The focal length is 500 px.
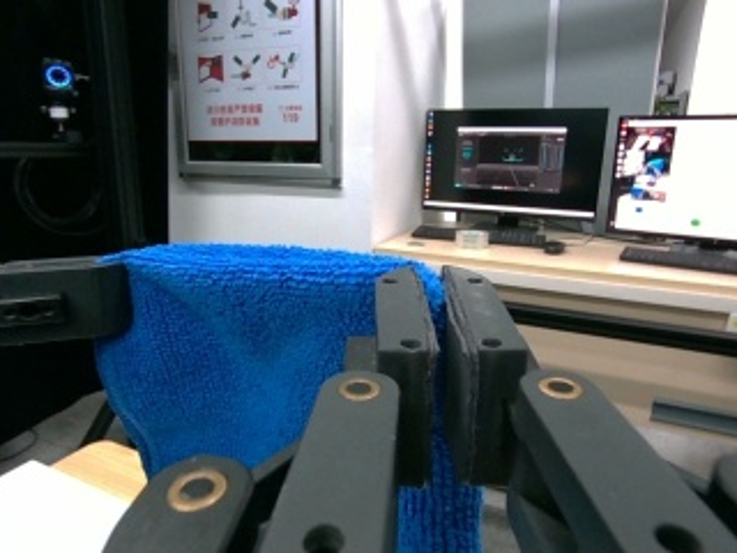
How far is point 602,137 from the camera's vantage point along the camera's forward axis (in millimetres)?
1535

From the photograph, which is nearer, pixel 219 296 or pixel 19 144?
pixel 219 296

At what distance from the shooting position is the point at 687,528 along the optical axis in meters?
0.045

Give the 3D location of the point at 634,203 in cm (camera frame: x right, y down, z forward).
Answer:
(81.6, -22.2, 150.2)

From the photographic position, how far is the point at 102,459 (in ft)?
2.366

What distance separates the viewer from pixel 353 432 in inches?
2.37

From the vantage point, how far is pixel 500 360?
76mm

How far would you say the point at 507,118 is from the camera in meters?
1.662

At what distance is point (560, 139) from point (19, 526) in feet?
5.288

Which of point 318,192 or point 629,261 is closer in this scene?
point 629,261

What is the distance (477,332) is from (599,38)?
74.87 inches

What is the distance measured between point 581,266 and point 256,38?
1.156m

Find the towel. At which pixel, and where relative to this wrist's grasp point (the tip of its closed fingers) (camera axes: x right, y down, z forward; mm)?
[245, 346], offset (-51, 16, 46)

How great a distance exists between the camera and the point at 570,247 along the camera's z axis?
5.071 ft

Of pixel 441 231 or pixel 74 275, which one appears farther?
pixel 441 231

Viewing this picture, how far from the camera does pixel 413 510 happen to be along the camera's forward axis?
0.107 m

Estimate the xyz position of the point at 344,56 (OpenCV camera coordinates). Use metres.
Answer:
(-0.067, -0.623, 1.416)

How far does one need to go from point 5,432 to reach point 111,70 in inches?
48.54
